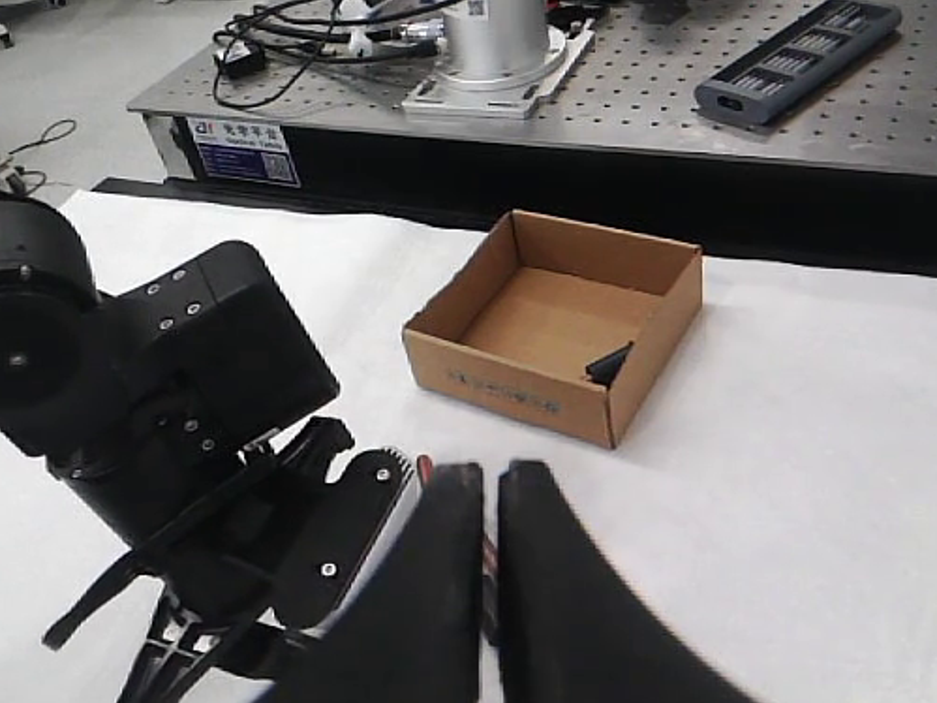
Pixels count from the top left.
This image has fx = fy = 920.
**how wide the cardboard box @ [519, 376] is?**
15.9 cm

**Looking at this photo, what's the depth of the cardboard box @ [519, 376]?**
54.9 cm

